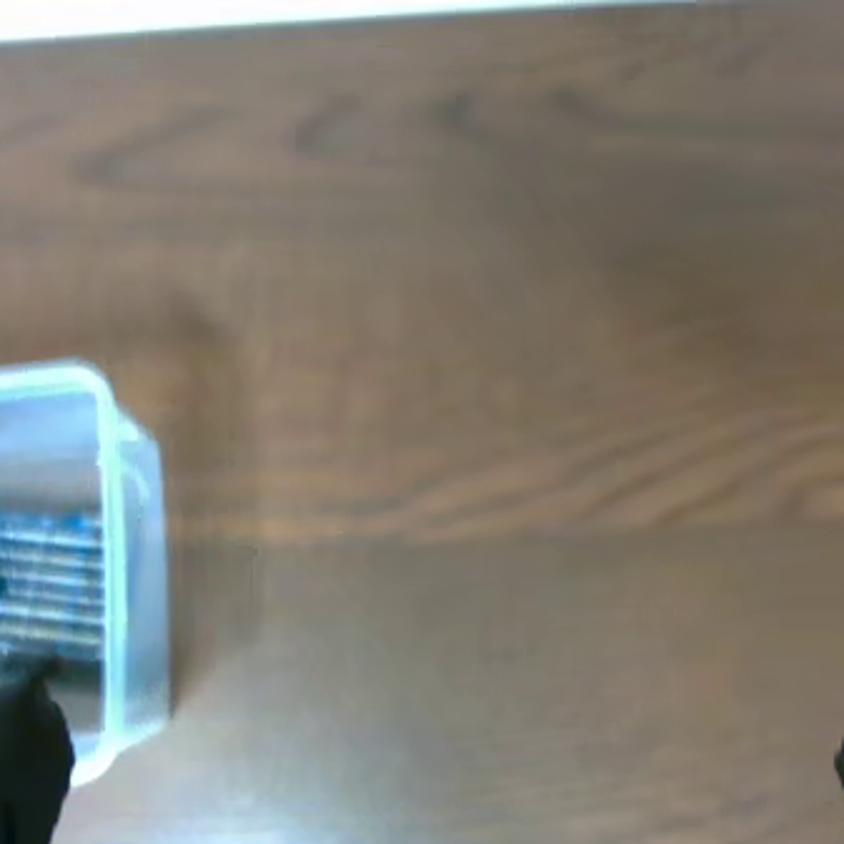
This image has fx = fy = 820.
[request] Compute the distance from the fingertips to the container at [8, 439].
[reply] 426 mm.
